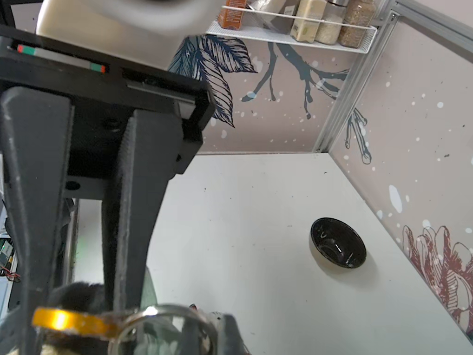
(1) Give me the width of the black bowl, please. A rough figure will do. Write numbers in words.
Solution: Eight centimetres
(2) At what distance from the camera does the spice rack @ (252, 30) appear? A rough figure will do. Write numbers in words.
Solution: Sixty-five centimetres
